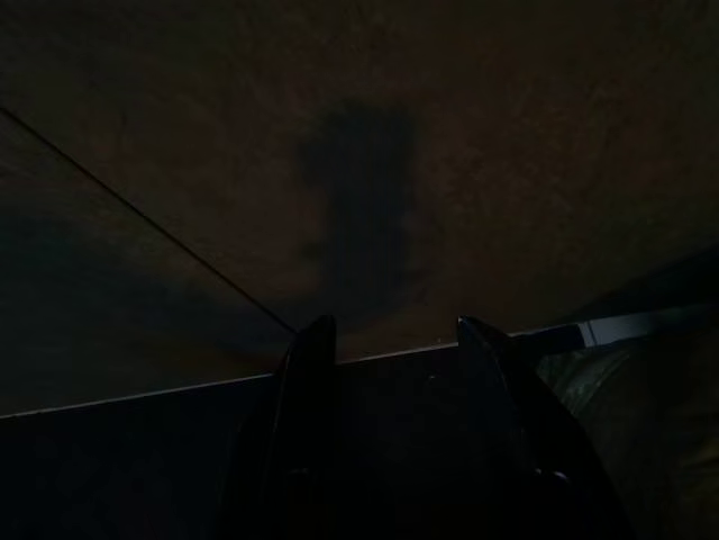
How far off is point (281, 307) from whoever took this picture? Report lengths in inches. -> 18in.
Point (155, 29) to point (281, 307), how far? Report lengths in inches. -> 12in.
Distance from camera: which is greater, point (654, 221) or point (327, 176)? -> Point (654, 221).
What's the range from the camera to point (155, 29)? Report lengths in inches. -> 7in.
